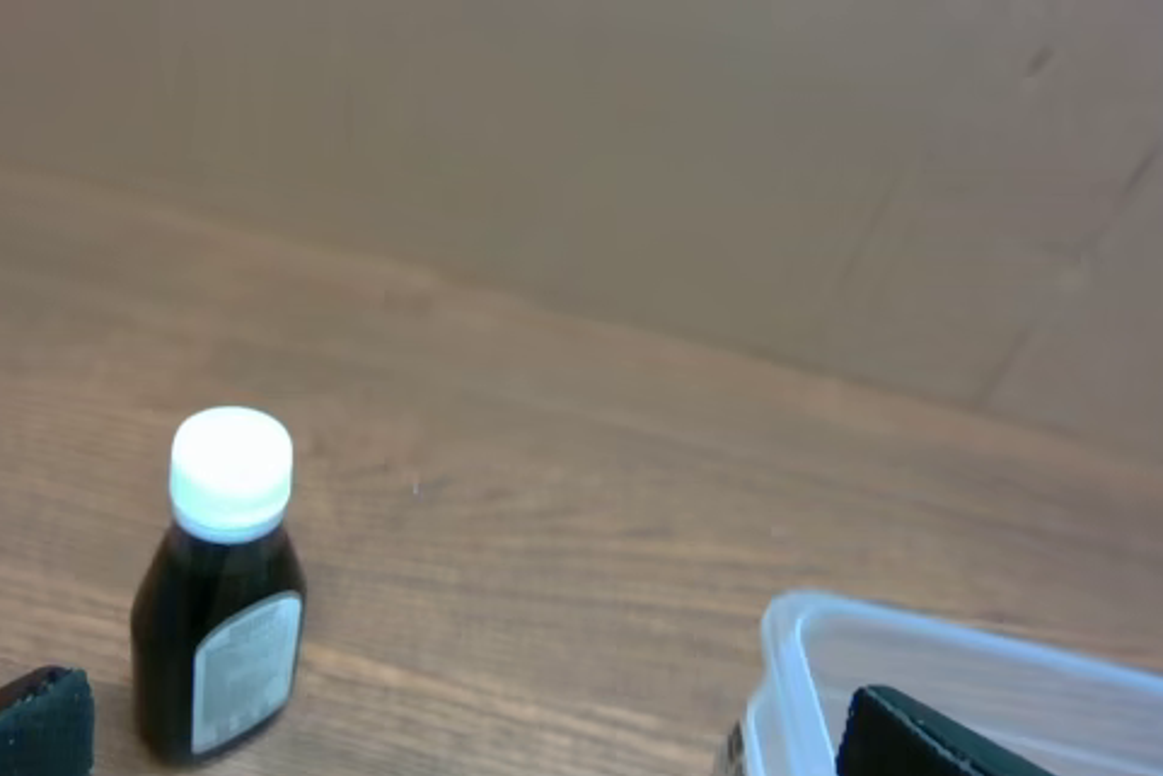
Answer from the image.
Q: Which way, left or right, is the correct direction to pan the camera to centre the white cap near <233, 450>?
A: left
Q: Which vertical rule-of-thirds line is the container near <1125, 728> farther from: left or right?
A: left
